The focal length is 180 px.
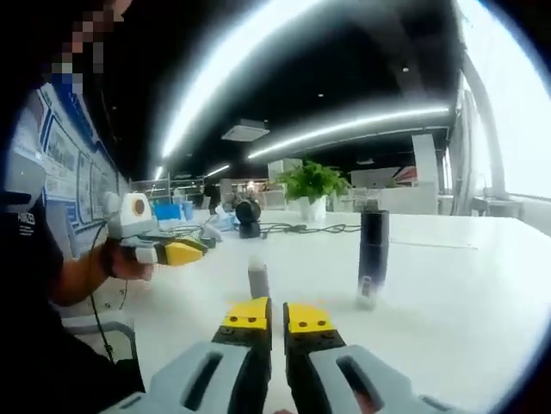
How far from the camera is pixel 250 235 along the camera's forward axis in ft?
2.101

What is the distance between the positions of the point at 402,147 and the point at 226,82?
194.32 inches

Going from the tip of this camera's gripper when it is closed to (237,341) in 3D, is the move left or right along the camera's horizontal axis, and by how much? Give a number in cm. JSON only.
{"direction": "left", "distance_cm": 3.0}

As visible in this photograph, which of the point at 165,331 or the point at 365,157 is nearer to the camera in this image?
the point at 165,331

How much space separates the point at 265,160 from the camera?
5505 mm

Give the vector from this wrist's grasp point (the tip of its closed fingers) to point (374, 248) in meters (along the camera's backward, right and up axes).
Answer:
(-0.053, 0.089, 0.014)

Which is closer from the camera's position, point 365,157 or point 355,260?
point 355,260

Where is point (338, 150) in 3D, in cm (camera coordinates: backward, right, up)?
(-518.5, 167.7, 187.7)

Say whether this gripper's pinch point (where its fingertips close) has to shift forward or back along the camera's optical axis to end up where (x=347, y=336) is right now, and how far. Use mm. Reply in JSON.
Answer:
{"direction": "forward", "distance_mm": 22}

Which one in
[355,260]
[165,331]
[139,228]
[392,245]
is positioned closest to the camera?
[165,331]

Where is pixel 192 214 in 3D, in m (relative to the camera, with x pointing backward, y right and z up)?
(-1.365, -0.757, -0.022)

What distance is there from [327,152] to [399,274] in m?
5.479

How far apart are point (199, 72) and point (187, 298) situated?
8.967 feet

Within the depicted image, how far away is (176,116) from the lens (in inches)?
107.41

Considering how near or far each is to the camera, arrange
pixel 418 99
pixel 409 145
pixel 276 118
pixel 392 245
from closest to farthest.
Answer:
pixel 392 245, pixel 418 99, pixel 276 118, pixel 409 145

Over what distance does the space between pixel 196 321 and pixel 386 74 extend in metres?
3.294

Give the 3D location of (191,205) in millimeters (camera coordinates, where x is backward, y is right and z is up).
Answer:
(-1374, -771, 50)

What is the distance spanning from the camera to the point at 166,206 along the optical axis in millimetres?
1194

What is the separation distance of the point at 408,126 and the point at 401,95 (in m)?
1.523

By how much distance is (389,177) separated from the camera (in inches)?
194.01

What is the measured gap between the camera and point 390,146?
4527mm

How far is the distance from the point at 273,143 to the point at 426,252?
4.815m

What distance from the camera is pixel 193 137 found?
3.884 m

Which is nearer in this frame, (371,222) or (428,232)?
(371,222)

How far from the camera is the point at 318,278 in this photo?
0.986 ft

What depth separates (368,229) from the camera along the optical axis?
183 millimetres

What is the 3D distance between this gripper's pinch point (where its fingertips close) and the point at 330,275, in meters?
0.200
